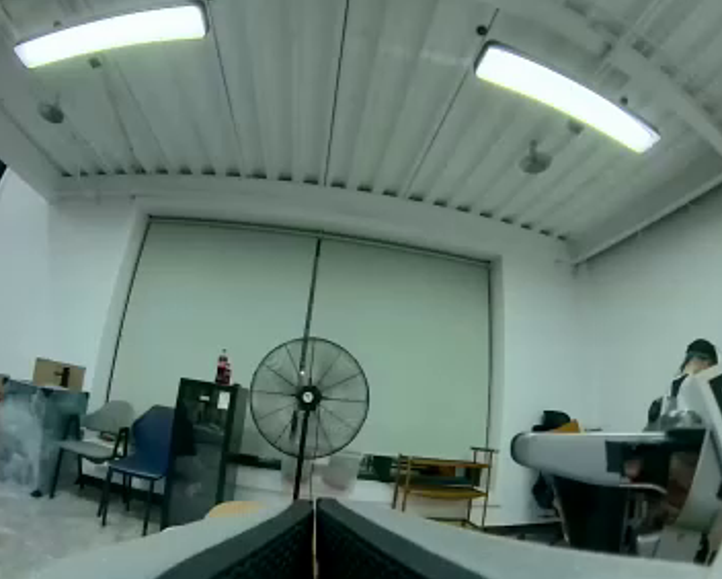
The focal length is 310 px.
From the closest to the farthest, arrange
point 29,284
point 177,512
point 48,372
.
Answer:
point 177,512 < point 48,372 < point 29,284

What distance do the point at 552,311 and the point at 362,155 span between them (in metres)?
2.39

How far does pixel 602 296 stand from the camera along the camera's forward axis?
3.00 metres

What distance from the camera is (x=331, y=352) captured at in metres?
1.96

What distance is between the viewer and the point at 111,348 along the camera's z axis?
2191 mm

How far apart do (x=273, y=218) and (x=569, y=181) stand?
2.62m

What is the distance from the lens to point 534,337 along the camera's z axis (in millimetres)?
2870

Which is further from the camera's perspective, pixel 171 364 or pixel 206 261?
pixel 206 261

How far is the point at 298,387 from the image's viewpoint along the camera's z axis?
1.90 m

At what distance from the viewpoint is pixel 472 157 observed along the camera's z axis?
2.41m

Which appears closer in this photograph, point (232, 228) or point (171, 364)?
point (171, 364)

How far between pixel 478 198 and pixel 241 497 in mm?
3295

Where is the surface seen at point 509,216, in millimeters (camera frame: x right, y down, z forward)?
(1505, -765, 3100)

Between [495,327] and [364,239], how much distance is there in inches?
60.76

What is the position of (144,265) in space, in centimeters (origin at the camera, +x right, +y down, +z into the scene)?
(-204.8, -29.9, 257.9)

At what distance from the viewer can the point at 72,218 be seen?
7.831ft

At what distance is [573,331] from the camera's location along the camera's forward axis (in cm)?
299.9

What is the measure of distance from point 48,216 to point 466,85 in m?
3.93

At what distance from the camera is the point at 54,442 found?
1378mm

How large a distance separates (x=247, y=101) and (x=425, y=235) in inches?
73.14

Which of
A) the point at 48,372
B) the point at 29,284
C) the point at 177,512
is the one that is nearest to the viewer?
the point at 177,512

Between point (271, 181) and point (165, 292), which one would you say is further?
point (271, 181)

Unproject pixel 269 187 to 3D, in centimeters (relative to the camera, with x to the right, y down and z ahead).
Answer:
(-81.6, -95.8, 278.4)
